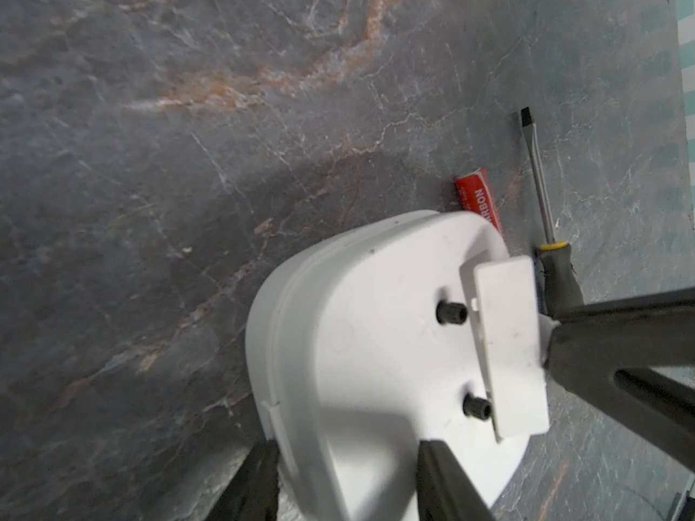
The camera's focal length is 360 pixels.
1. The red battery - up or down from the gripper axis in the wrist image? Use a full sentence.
As shown by the wrist cam, the gripper reaches the red battery in aim by moving up.
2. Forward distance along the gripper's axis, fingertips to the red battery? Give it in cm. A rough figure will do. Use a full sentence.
Ignoring sideways offset, the red battery is ahead of the fingertips along the gripper's axis by 10 centimeters.
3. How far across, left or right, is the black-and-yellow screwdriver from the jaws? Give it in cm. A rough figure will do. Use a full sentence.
The lateral move that lines the hand up with the black-and-yellow screwdriver is 12 centimeters to the right.
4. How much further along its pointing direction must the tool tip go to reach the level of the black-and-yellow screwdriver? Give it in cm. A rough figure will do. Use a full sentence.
Moving straight along its axis, the tool tip reaches the level of the black-and-yellow screwdriver after 12 centimeters.
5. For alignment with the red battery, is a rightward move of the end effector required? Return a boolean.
True
